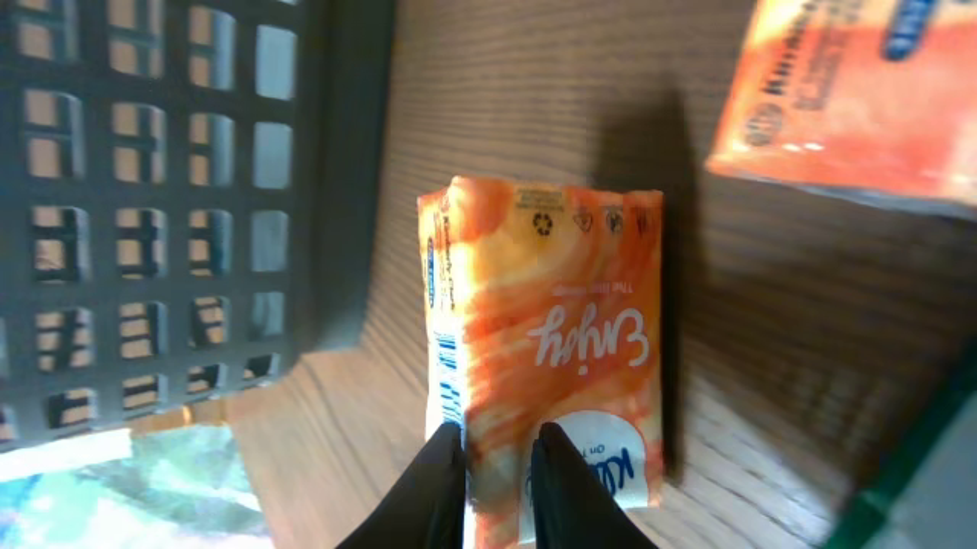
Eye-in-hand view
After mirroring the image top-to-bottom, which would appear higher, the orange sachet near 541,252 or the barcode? the barcode
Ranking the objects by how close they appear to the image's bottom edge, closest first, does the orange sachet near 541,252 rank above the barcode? no
